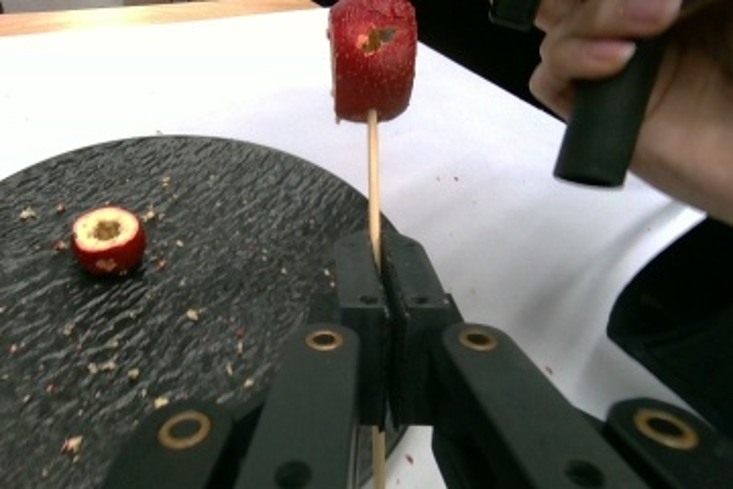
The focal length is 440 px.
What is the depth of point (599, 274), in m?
0.278
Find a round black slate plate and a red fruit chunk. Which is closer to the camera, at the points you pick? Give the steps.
Round black slate plate: pixel (13, 324), depth ≈ 16.5 cm
Red fruit chunk: pixel (108, 239), depth ≈ 19.1 cm
Depths: 16.5 < 19.1
Answer: round black slate plate
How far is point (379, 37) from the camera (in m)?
0.085
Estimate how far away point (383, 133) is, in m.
0.348
